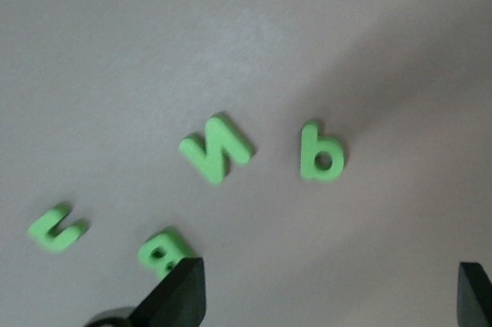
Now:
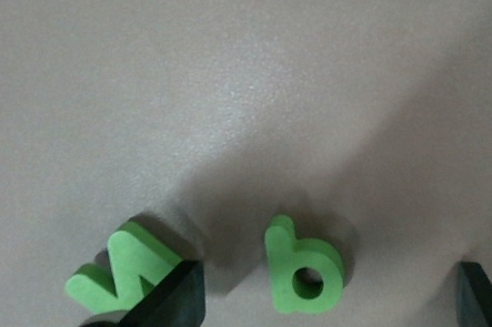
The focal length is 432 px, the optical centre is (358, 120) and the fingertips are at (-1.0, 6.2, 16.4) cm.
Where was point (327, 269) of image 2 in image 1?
[336, 153]
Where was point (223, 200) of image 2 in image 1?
[276, 109]
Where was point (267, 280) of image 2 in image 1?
[296, 159]
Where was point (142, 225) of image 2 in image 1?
[223, 117]
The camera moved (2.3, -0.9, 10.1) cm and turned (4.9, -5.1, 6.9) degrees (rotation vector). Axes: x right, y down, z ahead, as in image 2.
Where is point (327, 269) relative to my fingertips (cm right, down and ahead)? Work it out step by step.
Match in image 1: (336, 153)
Lens distortion: small
Corrected for the turn = (336, 153) rotated by (-4.9, 5.1, -6.9) degrees = (381, 191)
Disparity in y = 191 − 269 = -78 px
Pixels from centre = 191 − 120 = 71 px
Depth = (focal length × move down − pixels from centre × move ahead) ÷ disparity = (432 × (-0.9) − 71 × 10.1) ÷ (-78) = (-388.8 − 717.1) ÷ (-78) = -1105.9 ÷ (-78) = 14.2 cm
Right of the camera = (x − centre x) × depth ÷ focal length = (327 − 358) × 14.2 ÷ 432 = -1.0 cm
Down from the camera = (y − centre y) × depth ÷ focal length = (269 − 120) × 14.2 ÷ 432 = 4.9 cm
From the fingertips = (right, down, depth) − fingertips = (-1.0, 4.9, 14.2) − (-1.0, 6.2, 16.4) = (0.0, -1.3, -2.2) cm
Between the fingers? maybe
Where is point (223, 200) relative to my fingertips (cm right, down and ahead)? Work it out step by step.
Match in image 1: (276, 109)
Lens distortion: small
Corrected for the turn = (276, 109) rotated by (-4.9, 5.1, -6.9) degrees = (317, 153)
Disparity in x = 317 − 223 = 94 px
Pixels from centre = 317 − 358 = -41 px
Depth = (focal length × move right − pixels from centre × move ahead) ÷ disparity = (432 × 2.3 − (-41) × 10.1) ÷ 94 = (993.6 − (-414.1)) ÷ 94 = 1407.7 ÷ 94 = 15.0 cm
Right of the camera = (x − centre x) × depth ÷ focal length = (223 − 358) × 15.0 ÷ 432 = -4.7 cm
Down from the camera = (y − centre y) × depth ÷ focal length = (200 − 120) × 15.0 ÷ 432 = 2.8 cm
From the fingertips = (right, down, depth) − fingertips = (-4.7, 2.8, 15.0) − (-1.0, 6.2, 16.4) = (-3.7, -3.4, -1.4) cm
Between the fingers? no
